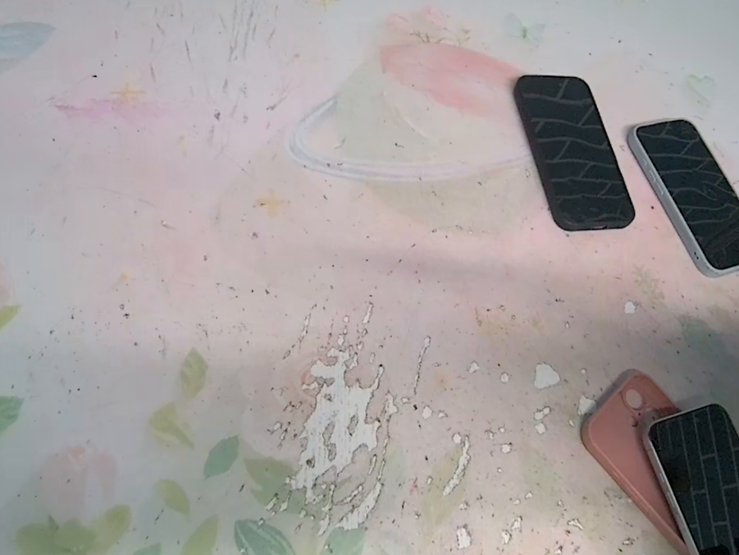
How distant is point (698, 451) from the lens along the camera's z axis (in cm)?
33.4

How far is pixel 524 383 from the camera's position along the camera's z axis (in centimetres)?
37.8

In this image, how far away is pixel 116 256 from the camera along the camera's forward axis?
380 mm

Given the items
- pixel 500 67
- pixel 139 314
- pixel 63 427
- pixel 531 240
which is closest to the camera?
pixel 63 427

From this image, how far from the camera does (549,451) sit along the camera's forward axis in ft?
1.165

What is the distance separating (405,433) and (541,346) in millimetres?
123

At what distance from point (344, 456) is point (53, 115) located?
0.310 metres

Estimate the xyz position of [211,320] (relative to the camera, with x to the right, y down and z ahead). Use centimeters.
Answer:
(-10.2, 3.0, 36.7)

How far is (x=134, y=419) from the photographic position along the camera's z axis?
329 millimetres

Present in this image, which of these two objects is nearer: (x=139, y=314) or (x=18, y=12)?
(x=139, y=314)

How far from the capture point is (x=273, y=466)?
0.326m

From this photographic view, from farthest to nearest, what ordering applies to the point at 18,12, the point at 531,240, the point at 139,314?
the point at 18,12 → the point at 531,240 → the point at 139,314

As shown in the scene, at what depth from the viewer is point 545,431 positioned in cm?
36.2

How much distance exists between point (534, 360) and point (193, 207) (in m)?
0.263

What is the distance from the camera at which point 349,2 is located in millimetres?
541

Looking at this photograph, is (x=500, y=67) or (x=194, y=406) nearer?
(x=194, y=406)

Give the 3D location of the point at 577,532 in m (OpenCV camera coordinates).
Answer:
(0.135, 0.155, 0.331)

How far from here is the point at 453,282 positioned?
1.342ft

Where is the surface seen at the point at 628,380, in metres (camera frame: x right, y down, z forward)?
(0.188, 0.072, 0.382)

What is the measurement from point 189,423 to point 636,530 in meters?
0.295

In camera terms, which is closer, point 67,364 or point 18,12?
point 67,364

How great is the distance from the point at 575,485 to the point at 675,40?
482 millimetres

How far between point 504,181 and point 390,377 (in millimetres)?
194
